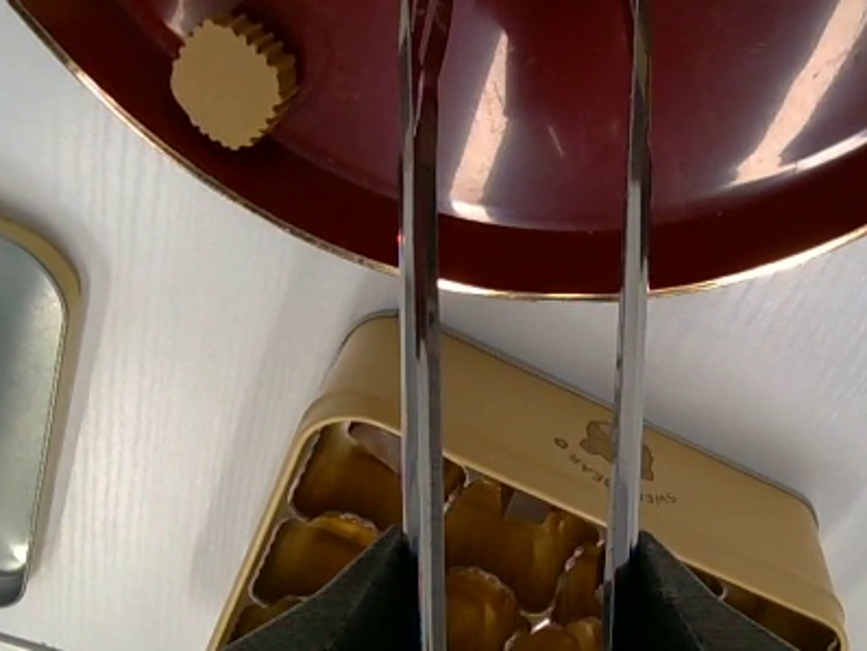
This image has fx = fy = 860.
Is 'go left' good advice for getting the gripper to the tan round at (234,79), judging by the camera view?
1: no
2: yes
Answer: 2
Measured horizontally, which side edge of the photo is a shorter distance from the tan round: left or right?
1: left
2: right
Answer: 1
